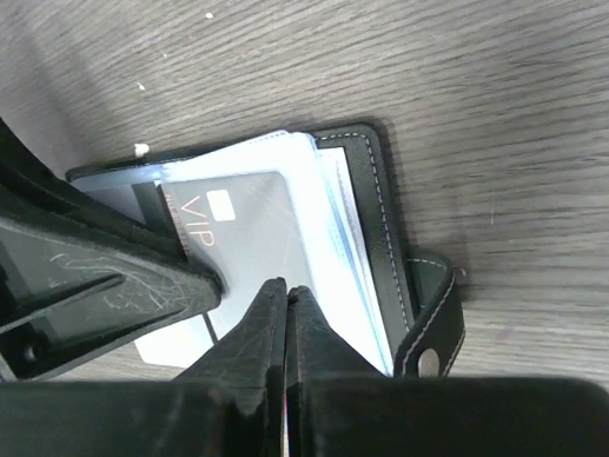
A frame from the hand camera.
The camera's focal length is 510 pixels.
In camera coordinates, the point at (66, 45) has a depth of 7.9 inches.
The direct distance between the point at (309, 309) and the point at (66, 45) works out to 6.1 inches.
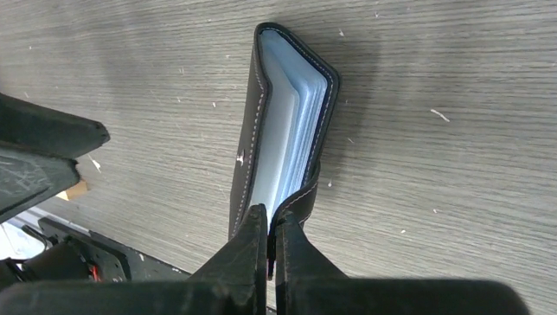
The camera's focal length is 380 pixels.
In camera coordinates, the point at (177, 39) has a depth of 9.8 inches.
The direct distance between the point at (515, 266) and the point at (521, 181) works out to 1.8 inches.
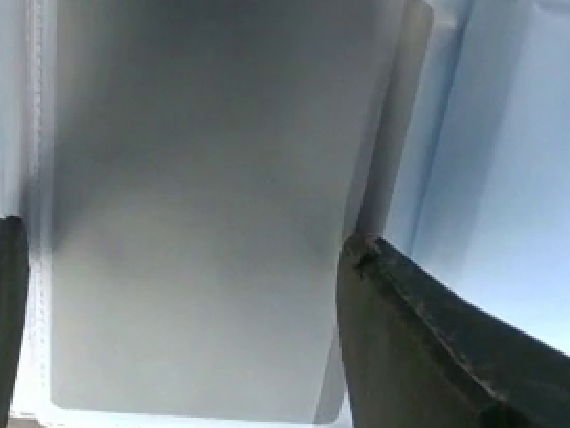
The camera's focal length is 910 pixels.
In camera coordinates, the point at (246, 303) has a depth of 6.2 inches.
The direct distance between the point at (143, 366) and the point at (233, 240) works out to 1.3 inches.
